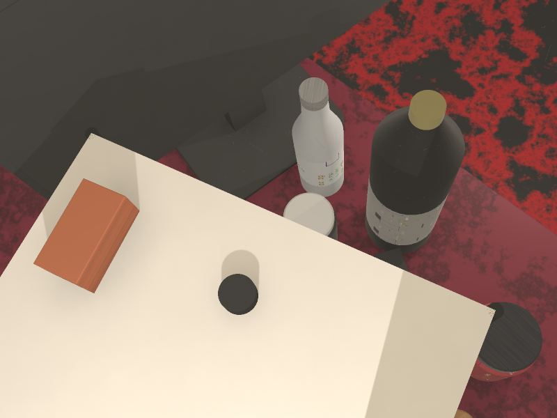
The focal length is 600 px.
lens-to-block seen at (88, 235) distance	462 mm
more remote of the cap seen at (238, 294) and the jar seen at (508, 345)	the jar
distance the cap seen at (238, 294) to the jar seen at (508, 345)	331 mm
